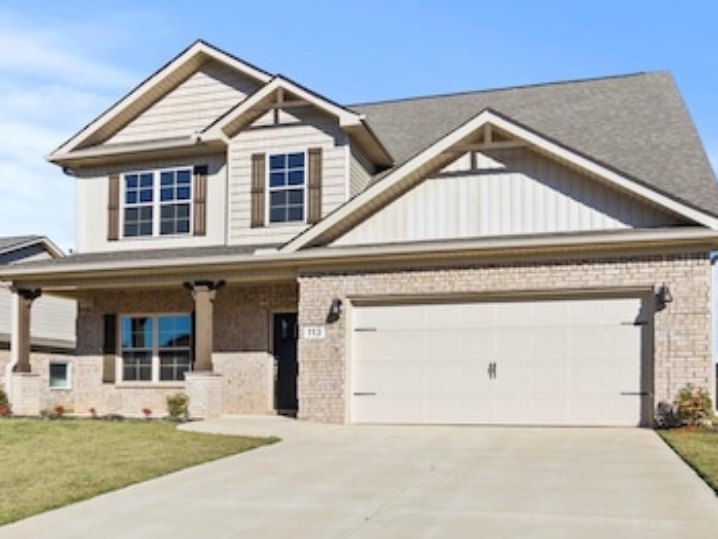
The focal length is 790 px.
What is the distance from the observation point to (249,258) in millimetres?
15706

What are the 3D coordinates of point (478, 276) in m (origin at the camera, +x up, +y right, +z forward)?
(-0.14, 2.20, 14.67)

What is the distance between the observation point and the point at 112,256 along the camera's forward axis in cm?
1828

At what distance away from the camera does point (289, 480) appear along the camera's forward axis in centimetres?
872

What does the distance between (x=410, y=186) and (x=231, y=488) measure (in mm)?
8414

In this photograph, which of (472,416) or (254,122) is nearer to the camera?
(472,416)

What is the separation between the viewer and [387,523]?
6635 millimetres

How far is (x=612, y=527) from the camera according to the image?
253 inches

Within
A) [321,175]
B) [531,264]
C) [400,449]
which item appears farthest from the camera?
[321,175]

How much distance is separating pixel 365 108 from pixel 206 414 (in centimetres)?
1011

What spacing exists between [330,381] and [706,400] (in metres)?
6.70

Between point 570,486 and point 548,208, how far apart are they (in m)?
7.40

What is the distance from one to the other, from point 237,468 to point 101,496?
1987 millimetres

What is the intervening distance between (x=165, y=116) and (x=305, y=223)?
492 cm

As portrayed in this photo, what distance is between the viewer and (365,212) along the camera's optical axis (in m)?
15.5

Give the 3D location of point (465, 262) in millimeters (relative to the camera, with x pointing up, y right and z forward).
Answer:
(123, 1983, 14740)

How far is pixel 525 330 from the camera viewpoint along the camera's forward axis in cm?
1452

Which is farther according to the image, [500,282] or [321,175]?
[321,175]

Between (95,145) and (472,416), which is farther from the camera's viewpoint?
(95,145)

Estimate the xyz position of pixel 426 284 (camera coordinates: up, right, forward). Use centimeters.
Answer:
(-30, 128, 1496)

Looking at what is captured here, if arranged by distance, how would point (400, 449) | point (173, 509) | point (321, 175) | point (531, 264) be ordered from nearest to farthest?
point (173, 509) → point (400, 449) → point (531, 264) → point (321, 175)

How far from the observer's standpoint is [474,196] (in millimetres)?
15015

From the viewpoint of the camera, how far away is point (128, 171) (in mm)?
19105
